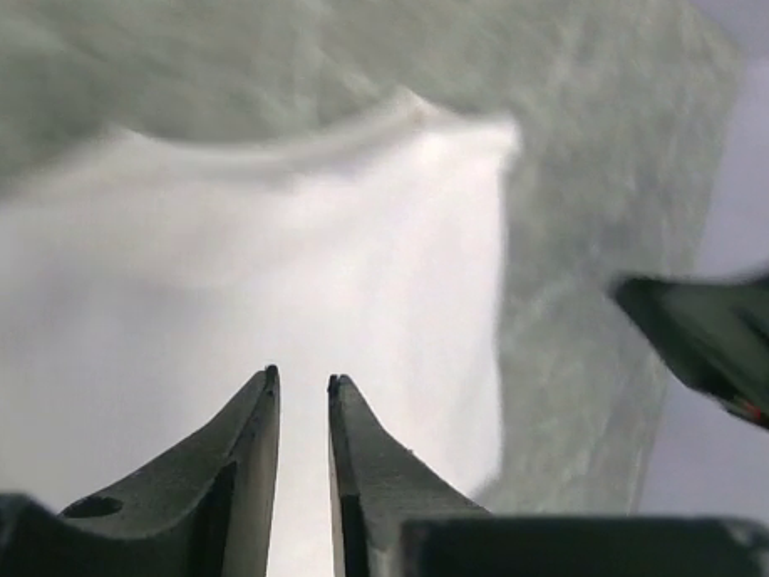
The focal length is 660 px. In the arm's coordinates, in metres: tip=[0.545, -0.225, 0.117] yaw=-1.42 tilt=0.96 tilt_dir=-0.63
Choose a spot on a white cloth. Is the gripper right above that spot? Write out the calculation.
White cloth: pixel (99, 304)
Spot straight below the gripper: (97, 305)
Error right in the image ≈ 0.001 m
Error up in the image ≈ 0.001 m
Image right, in the arm's axes = (cos(yaw), sin(yaw)) = (cos(-1.42), sin(-1.42)) = (0.150, -0.989)
Image up, in the arm's axes = (-sin(yaw), cos(yaw)) = (0.989, 0.150)
Move = error right * image right + error up * image up = 0.001 * (0.150, -0.989) + 0.001 * (0.989, 0.150) = (0.001, -0.001) m
Goal = tip + move = (0.545, -0.225) + (0.001, -0.001) = (0.546, -0.226) m
Distance to move = sqrt(0.001^2 + (-0.001)^2) = 0.001 m
Lined up (within 0.02 m)? 0.001 < 0.02, so yes
